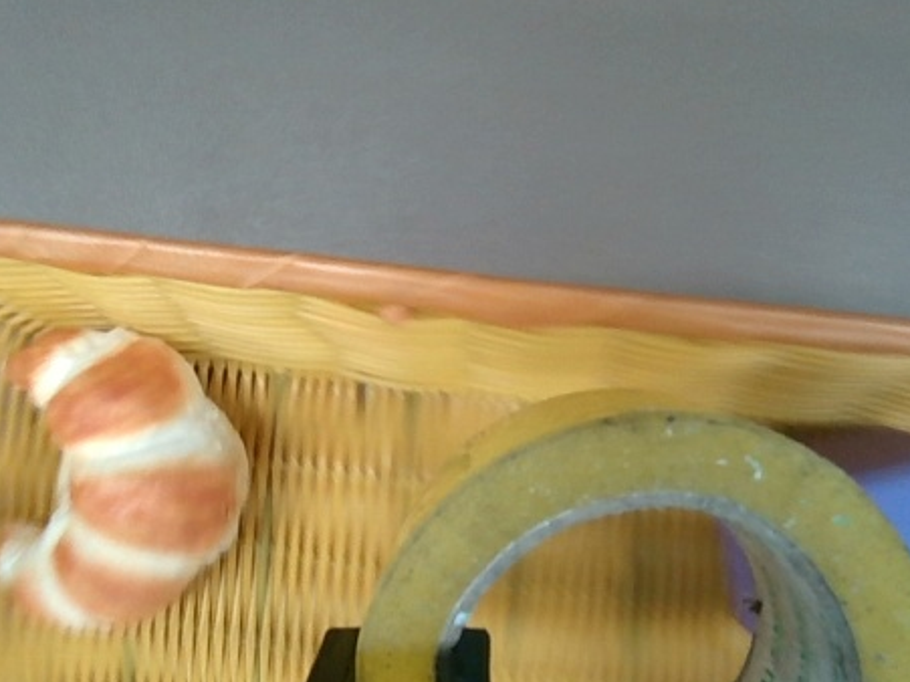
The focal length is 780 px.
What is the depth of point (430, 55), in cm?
26.6
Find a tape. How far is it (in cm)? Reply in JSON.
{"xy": [656, 626], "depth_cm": 28.9}
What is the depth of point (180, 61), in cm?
26.7
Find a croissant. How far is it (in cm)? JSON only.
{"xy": [122, 477], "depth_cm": 23.5}
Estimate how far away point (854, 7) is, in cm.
26.3
